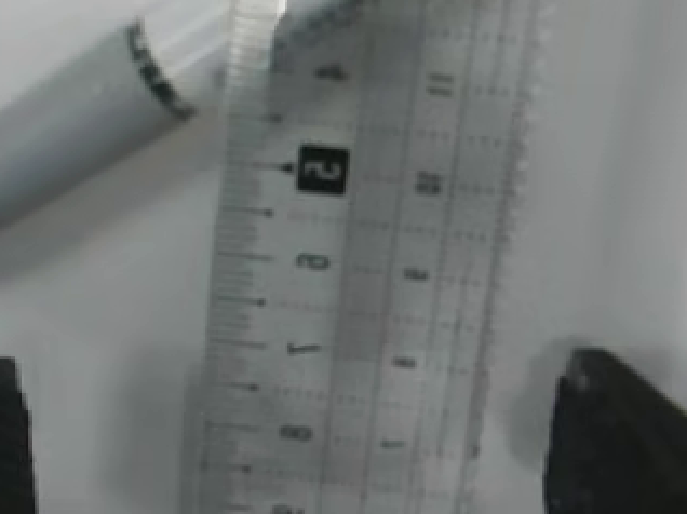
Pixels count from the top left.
The estimated distance from the ruler @ (359, 225) to the grey pen @ (31, 150) is 3.5 cm.
The depth of the surface at (614, 508) is 10.2 cm.
From the lens, the surface at (279, 487) is about 12.2 cm away.
The real-world distance between the surface at (68, 150) and the surface at (610, 471) is approximately 6.2 cm.
